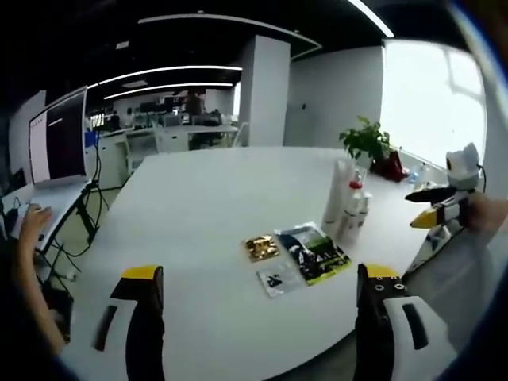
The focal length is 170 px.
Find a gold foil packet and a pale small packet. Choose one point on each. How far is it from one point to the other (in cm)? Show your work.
Gold foil packet: at (259, 247), depth ≈ 34.0 cm
Pale small packet: at (275, 280), depth ≈ 26.5 cm
Difference in the image plane ≈ 4.7 cm
Depth difference = 34.0 − 26.5 = 7.5 cm
Distance = √(difference in the image plane² + depth difference²) = √(4.7² + 7.5²) = 8.9 cm
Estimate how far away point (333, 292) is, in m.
0.235
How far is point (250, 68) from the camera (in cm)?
245.3
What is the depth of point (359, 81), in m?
1.945
